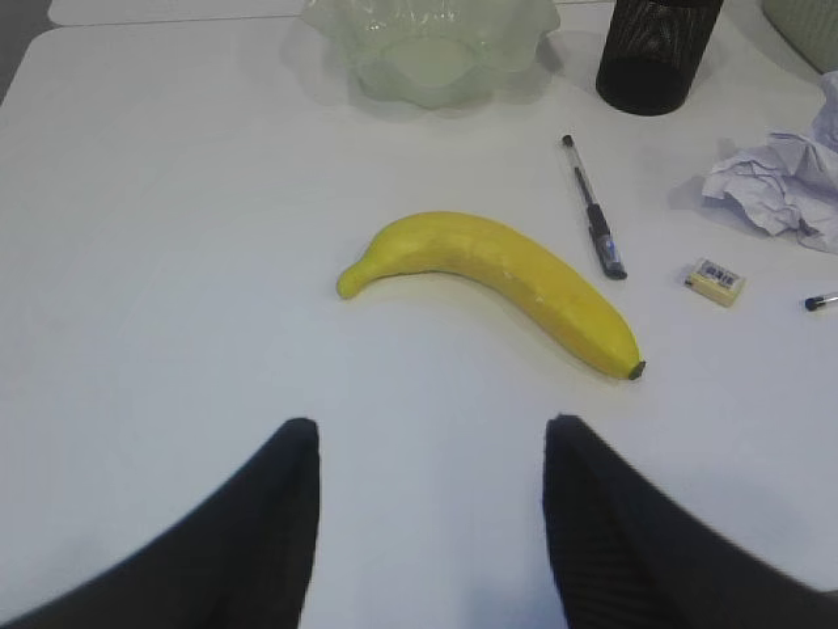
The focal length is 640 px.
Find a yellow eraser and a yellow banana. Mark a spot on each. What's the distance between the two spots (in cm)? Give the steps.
Yellow eraser: pixel (718, 281), depth: about 42.8 cm
Yellow banana: pixel (503, 281), depth: about 41.1 cm
Difference in the image plane: about 14.3 cm
Depth difference = 42.8 - 41.1 = 1.7 cm
Total distance = sqrt(difference in the image plane^2 + depth difference^2) = sqrt(14.3^2 + 1.7^2) = 14.4 cm
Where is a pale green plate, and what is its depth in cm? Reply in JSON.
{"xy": [432, 46], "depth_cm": 61.2}
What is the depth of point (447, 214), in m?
0.431
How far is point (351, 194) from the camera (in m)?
0.491
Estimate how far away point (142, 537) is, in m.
0.333
